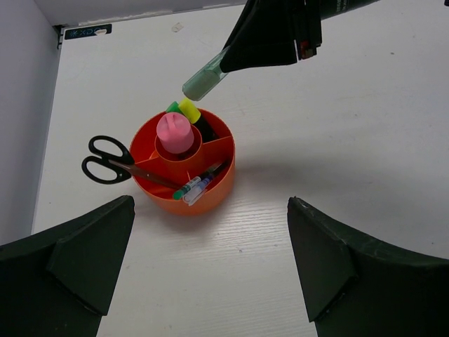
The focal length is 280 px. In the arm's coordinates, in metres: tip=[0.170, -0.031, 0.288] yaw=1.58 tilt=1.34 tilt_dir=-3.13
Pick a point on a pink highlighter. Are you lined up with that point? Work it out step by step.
Pink highlighter: at (173, 129)
Where the gripper would land if lowered straight down: (219, 267)
Error right in the image: about -0.050 m
Error up in the image: about 0.133 m
Image right, in the arm's axes = (cos(yaw), sin(yaw)) = (cos(1.58), sin(1.58)) = (-0.009, 1.000)
Image up, in the arm's axes = (-sin(yaw), cos(yaw)) = (-1.000, -0.009)
Move = error right * image right + error up * image up = -0.050 * (-0.009, 1.000) + 0.133 * (-1.000, -0.009) = (-0.133, -0.051) m
Goal = tip + move = (0.170, -0.031) + (-0.133, -0.051) = (0.037, -0.082) m
Distance to move = sqrt((-0.133)^2 + (-0.051)^2) = 0.142 m
Lined up (within 0.02 m)? 0.142 >= 0.02, so no
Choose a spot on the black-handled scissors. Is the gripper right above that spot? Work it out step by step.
Black-handled scissors: at (122, 165)
Where the gripper would land if lowered straight down: (219, 267)
Error right in the image: about -0.123 m
Error up in the image: about 0.112 m
Image right, in the arm's axes = (cos(yaw), sin(yaw)) = (cos(1.58), sin(1.58)) = (-0.009, 1.000)
Image up, in the arm's axes = (-sin(yaw), cos(yaw)) = (-1.000, -0.009)
Move = error right * image right + error up * image up = -0.123 * (-0.009, 1.000) + 0.112 * (-1.000, -0.009) = (-0.111, -0.124) m
Goal = tip + move = (0.170, -0.031) + (-0.111, -0.124) = (0.059, -0.155) m
Distance to move = sqrt((-0.111)^2 + (-0.124)^2) = 0.166 m
Lined up (within 0.02 m)? 0.166 >= 0.02, so no
